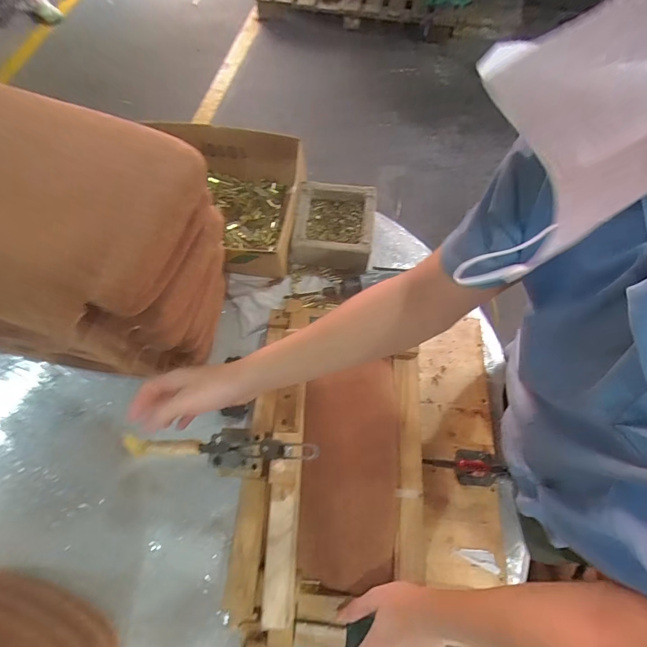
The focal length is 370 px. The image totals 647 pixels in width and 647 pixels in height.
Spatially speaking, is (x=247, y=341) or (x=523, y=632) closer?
(x=523, y=632)

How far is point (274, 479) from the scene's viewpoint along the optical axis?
1.701 feet

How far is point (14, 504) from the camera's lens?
2.067 feet

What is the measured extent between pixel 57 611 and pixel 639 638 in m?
0.61

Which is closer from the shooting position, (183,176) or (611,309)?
(611,309)

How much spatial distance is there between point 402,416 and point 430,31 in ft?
8.38

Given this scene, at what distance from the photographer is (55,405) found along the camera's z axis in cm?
69.0

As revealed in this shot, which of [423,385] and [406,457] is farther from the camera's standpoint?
[423,385]

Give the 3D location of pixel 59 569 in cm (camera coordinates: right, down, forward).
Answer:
(-42.5, 39.6, 58.9)

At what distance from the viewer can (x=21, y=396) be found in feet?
2.30

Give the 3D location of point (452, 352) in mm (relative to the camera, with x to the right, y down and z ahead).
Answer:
(250, 57, 708)

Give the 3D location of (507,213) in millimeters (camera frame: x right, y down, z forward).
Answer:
(147, -88, 292)

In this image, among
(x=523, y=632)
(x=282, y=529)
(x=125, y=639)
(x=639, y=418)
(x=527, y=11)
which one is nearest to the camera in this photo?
(x=639, y=418)

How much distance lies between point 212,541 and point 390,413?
36.7cm

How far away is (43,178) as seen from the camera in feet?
1.17

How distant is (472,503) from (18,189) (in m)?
0.73

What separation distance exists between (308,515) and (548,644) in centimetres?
32.4

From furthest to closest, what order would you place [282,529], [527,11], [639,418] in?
[527,11]
[282,529]
[639,418]

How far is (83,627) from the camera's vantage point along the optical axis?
0.46 meters

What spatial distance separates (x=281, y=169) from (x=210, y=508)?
729mm

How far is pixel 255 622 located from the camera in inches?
20.25

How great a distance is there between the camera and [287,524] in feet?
1.67

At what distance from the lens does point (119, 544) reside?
604 millimetres
